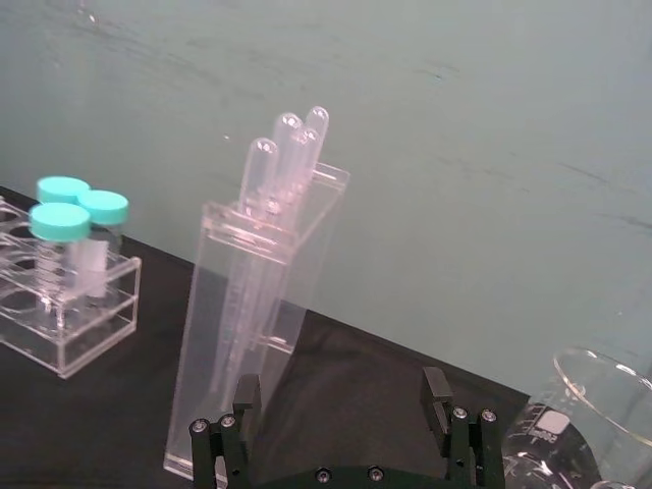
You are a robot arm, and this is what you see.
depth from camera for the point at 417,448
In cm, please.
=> About 33.6 centimeters
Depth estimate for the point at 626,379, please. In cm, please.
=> About 30.4 centimeters
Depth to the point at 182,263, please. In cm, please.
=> About 47.8 centimeters
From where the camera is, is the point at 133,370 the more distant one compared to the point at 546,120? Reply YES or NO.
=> NO
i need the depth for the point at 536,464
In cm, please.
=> About 32.5 centimeters
